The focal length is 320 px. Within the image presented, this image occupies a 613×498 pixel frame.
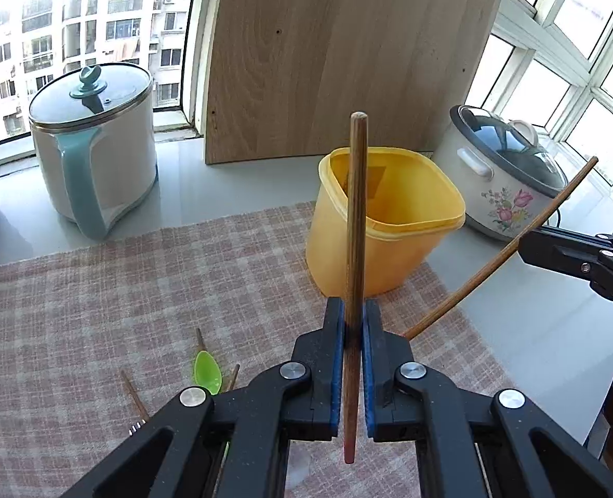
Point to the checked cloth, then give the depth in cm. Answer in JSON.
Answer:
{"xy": [89, 292], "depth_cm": 29.0}

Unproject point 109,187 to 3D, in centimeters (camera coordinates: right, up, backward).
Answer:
(-22.5, 6.3, -30.7)

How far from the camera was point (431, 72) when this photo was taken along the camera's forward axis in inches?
19.99

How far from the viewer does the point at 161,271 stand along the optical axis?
1.093ft

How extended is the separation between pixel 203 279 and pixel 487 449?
1.058ft

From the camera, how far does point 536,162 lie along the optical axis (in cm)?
42.8

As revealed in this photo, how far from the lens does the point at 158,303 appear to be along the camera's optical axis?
0.309 meters

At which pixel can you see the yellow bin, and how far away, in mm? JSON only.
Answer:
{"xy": [391, 236], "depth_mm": 254}

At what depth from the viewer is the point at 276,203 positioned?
0.445m

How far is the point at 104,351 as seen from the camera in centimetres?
25.9

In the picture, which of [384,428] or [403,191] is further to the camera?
[403,191]

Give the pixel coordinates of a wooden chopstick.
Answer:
(355, 221)

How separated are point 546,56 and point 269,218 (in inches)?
41.06

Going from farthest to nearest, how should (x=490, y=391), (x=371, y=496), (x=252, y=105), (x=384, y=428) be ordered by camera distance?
1. (x=252, y=105)
2. (x=490, y=391)
3. (x=371, y=496)
4. (x=384, y=428)

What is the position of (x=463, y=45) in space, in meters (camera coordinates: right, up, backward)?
(0.301, 0.405, -0.484)

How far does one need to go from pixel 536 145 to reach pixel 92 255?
69.0cm

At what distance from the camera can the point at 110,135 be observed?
27.2 cm

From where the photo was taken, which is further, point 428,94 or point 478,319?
point 428,94

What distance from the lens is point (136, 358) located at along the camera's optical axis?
267mm

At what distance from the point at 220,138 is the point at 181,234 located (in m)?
0.164
